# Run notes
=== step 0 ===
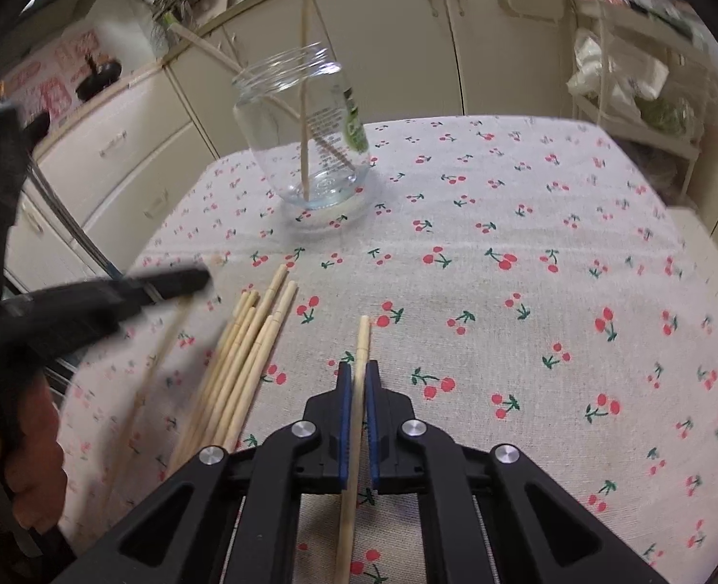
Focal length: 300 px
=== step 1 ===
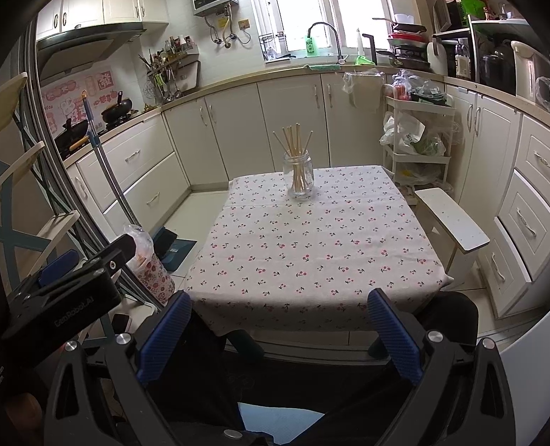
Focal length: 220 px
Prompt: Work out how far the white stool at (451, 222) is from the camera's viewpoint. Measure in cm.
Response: Approximately 62.8 centimeters.

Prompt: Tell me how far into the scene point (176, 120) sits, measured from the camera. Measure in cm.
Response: Approximately 135.2 centimeters.

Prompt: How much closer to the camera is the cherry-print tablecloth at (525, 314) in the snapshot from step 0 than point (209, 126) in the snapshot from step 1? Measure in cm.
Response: 122.1 centimeters.

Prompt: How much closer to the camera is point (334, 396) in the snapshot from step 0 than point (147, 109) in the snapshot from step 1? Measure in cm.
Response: 154.3 centimeters.

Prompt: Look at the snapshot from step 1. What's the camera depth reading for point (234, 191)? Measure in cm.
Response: Approximately 70.4 centimeters.

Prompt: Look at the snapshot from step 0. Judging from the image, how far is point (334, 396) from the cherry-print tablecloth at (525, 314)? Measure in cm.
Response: Approximately 9.6 centimeters.

